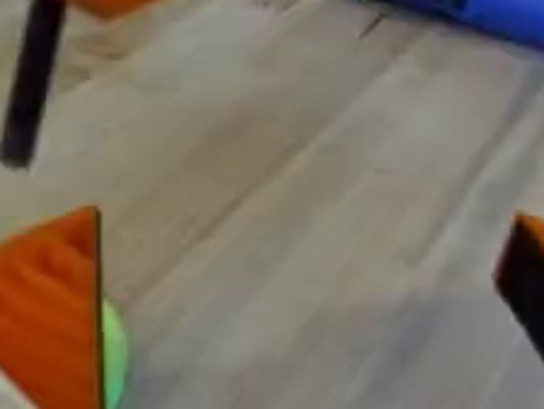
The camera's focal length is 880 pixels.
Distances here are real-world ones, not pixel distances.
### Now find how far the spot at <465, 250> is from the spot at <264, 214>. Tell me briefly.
About 0.101 metres apart.

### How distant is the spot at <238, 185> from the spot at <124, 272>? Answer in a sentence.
It's about 0.096 metres.

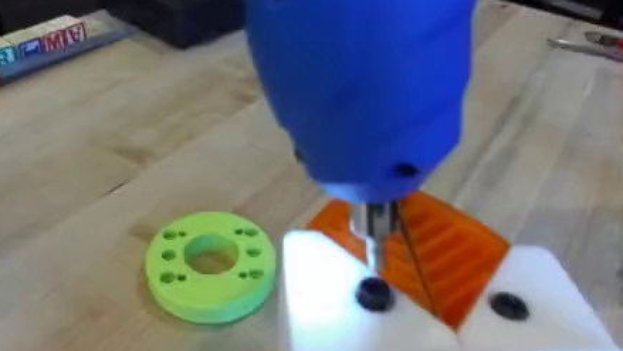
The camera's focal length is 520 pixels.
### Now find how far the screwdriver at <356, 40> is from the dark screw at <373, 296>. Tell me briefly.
About 0.057 metres apart.

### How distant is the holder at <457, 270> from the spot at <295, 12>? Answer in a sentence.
It's about 0.075 metres.

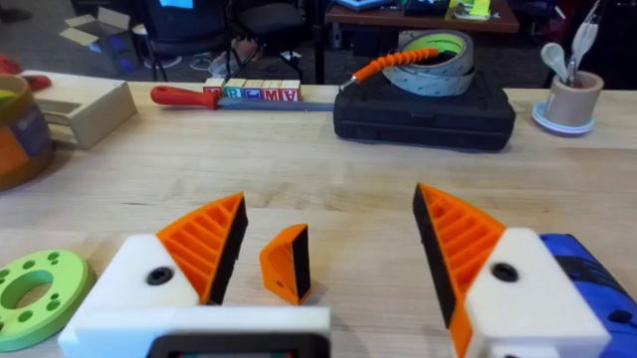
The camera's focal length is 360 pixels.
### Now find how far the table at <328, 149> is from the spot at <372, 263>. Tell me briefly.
About 0.194 metres apart.

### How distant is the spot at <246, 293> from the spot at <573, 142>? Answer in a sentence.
It's about 0.479 metres.

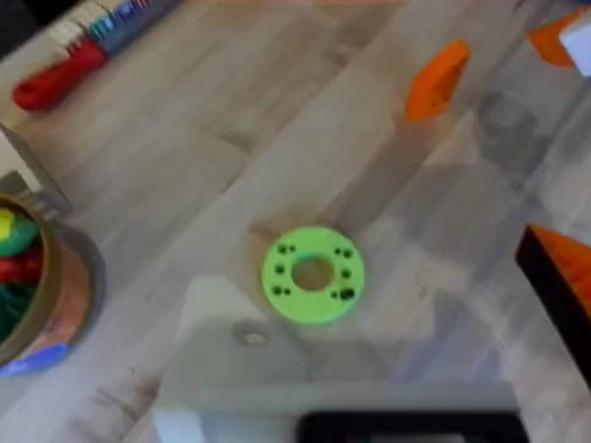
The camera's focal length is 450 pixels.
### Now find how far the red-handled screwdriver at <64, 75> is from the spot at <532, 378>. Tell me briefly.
About 0.537 metres apart.

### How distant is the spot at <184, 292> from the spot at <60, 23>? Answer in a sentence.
It's about 0.343 metres.

